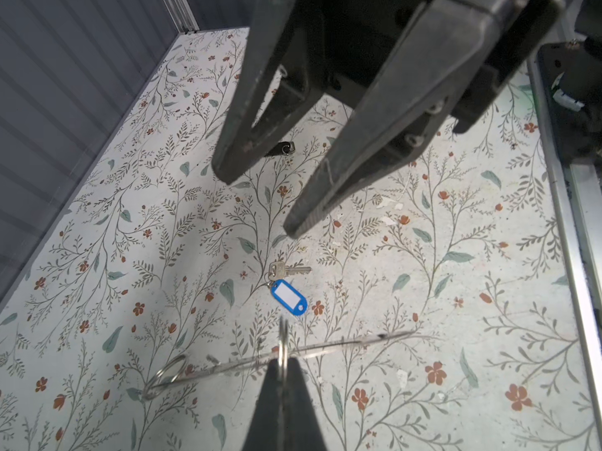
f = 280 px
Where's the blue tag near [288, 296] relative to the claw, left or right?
right
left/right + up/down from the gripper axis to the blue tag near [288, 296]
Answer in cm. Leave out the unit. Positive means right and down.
(1.1, 13.8)
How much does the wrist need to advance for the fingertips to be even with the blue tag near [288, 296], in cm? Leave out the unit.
19.0
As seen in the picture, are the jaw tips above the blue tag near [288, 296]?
no
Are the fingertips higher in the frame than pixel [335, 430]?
yes
